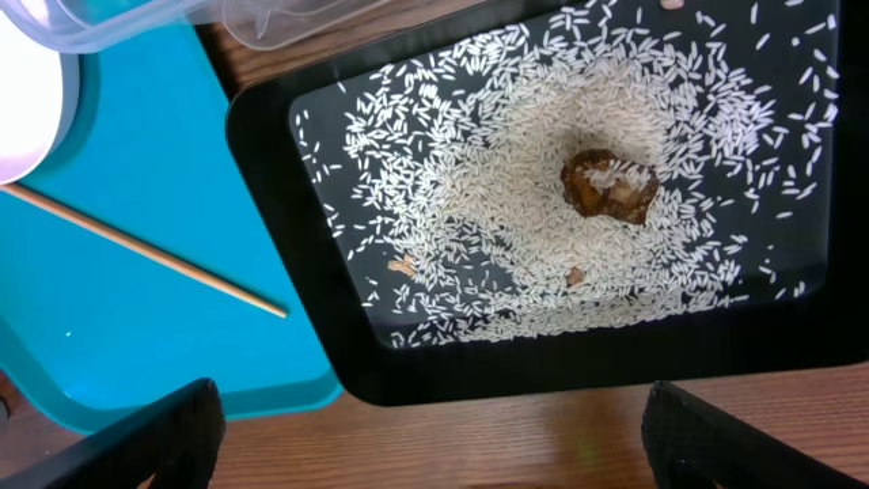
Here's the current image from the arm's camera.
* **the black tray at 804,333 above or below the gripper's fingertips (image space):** above
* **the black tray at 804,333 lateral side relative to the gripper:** right
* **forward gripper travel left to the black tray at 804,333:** 10.8cm
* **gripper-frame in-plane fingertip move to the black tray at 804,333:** right by 18.5cm, down by 6.0cm
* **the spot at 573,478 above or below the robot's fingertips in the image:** below
